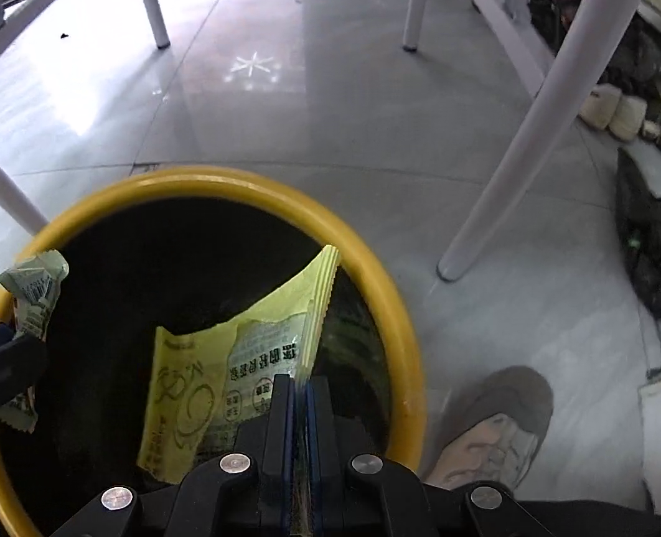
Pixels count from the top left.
> From point column 229, row 209, how far is point column 272, row 494 (mm)?
158
> Who is nearer to the camera, point column 613, row 303 or point column 227, row 495?
point column 227, row 495
> Distance of point column 229, row 209 from the lens (mm)?
200
